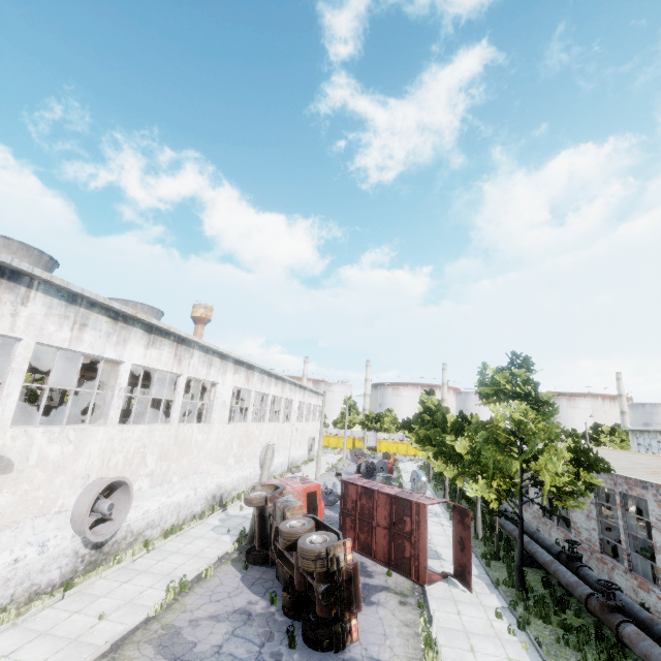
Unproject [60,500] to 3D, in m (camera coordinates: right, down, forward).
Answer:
(-9.28, 5.84, 11.36)

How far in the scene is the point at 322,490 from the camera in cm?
2480

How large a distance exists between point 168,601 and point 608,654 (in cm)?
1382

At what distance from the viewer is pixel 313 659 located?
9.09 meters

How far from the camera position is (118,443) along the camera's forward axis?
1372 cm

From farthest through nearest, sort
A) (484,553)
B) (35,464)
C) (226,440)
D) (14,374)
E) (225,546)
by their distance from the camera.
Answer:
(226,440) → (484,553) → (225,546) → (35,464) → (14,374)

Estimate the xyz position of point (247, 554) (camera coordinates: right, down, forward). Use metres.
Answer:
(-3.71, 9.97, 14.73)

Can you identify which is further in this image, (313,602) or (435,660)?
(313,602)

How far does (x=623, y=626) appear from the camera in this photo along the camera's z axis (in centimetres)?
969

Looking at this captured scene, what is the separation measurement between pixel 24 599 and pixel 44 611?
853 millimetres

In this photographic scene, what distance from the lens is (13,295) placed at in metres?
9.76

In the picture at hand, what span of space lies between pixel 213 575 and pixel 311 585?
4.51m

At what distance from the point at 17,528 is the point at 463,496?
31.6 m

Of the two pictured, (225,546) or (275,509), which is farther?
(225,546)

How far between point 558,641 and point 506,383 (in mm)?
9135

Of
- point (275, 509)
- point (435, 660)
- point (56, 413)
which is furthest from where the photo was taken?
point (56, 413)

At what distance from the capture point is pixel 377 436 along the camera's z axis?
74.2 meters

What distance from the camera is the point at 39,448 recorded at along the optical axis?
1062 cm

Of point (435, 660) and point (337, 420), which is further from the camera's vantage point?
point (337, 420)

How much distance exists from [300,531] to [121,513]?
7764 mm

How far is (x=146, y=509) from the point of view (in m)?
15.4

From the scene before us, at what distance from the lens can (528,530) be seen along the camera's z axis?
18.6 metres

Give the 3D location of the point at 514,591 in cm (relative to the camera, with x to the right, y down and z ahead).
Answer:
(775, 1096, 1389)
